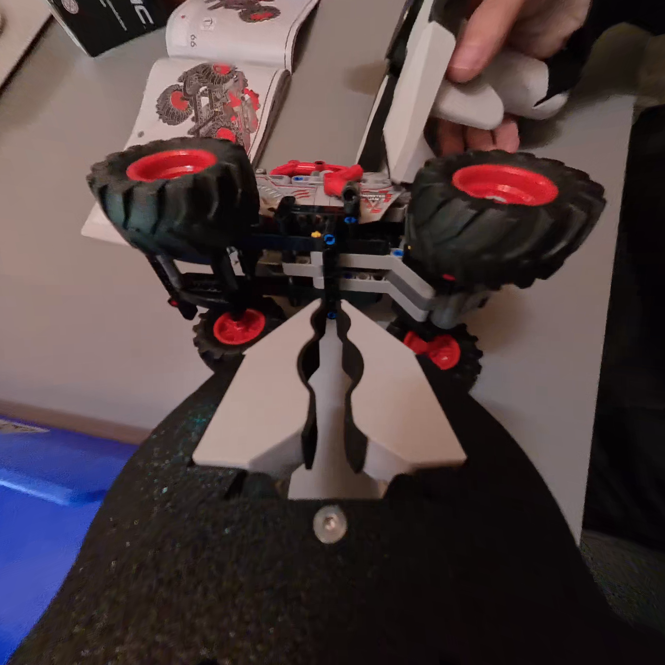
The spot at pixel 245,303 lies at roughly 0.161 m from the camera.
The estimated depth of the spot at pixel 217,212 from the camera is 0.094 m.
Comparing the spot at pixel 82,48 and the spot at pixel 558,30, the smaller distance from the camera belongs to the spot at pixel 558,30.
The spot at pixel 622,108 sits 0.218 m from the camera.
The range from the camera to the spot at pixel 646,362 is 0.184 m.
In this image, the depth of the spot at pixel 231,433 is roughly 0.070 m.
A string stretched from the spot at pixel 622,108 to the spot at pixel 558,30 would measure 0.111 m.
